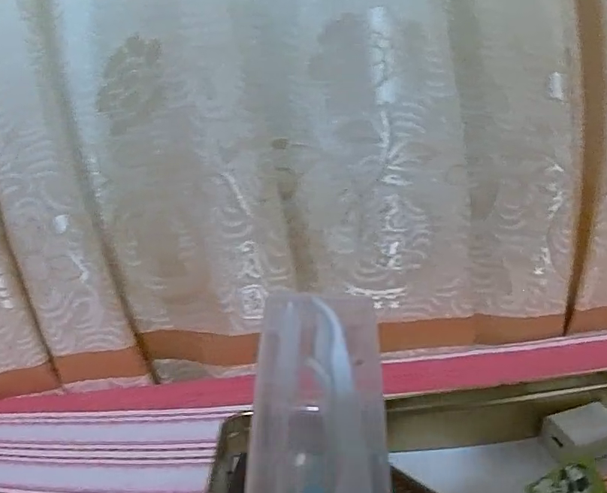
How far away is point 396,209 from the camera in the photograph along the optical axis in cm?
37.6

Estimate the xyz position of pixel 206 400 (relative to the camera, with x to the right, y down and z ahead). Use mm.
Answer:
(-82, 126, 360)

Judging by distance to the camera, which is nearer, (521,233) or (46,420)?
(46,420)

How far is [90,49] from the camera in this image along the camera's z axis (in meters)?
0.35

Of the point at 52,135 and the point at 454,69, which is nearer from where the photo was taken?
the point at 52,135

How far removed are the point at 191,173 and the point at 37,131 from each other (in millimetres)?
133

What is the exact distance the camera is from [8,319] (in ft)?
1.18

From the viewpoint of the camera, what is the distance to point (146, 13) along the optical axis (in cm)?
32.3

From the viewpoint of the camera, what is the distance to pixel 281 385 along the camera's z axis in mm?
84

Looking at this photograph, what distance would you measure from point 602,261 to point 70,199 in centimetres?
49.3

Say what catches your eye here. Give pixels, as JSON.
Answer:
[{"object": "clear plastic case", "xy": [321, 478]}]

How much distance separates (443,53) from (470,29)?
0.06m

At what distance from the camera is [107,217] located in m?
0.39

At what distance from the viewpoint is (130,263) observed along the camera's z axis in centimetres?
39.3

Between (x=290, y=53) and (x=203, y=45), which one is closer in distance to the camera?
(x=203, y=45)

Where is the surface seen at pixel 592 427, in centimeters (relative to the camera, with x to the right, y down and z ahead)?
(18.2, 10.3, 22.8)

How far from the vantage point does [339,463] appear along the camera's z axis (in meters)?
0.07

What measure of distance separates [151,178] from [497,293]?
13.03 inches
